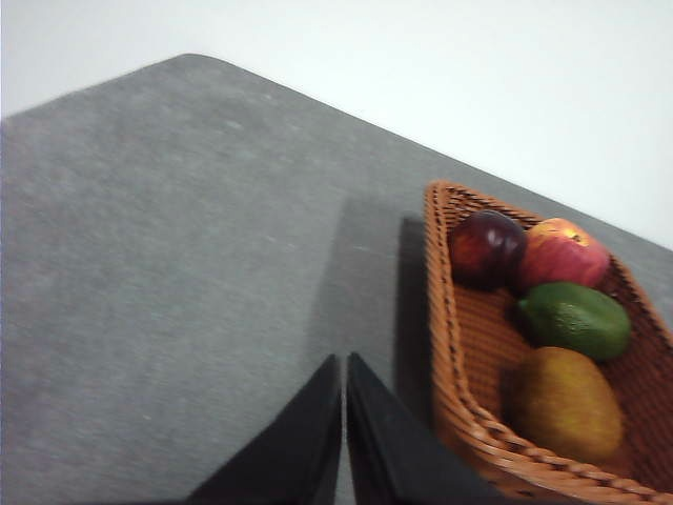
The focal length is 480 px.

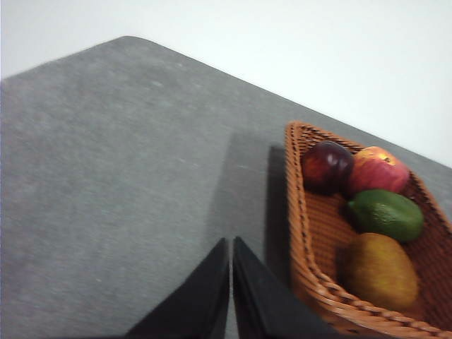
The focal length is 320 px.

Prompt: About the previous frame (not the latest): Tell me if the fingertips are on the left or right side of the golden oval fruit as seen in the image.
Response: Left.

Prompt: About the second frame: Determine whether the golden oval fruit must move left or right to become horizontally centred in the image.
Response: Left.

